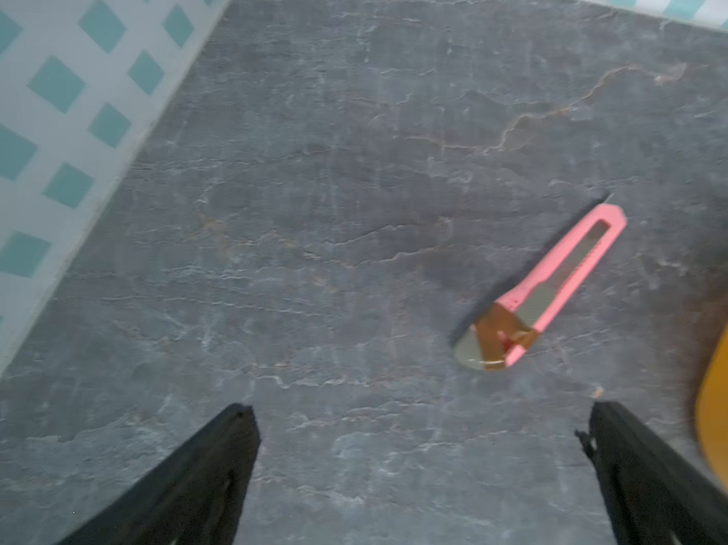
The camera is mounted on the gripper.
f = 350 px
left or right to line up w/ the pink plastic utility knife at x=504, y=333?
right

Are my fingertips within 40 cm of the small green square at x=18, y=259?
yes

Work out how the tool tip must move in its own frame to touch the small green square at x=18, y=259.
left by 29.8 cm, down by 4.6 cm, forward by 16.0 cm

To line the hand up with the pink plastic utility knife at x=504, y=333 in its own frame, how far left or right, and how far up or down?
right by 5.8 cm, down by 6.9 cm

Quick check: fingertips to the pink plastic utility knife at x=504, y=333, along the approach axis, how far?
roughly 11.2 cm

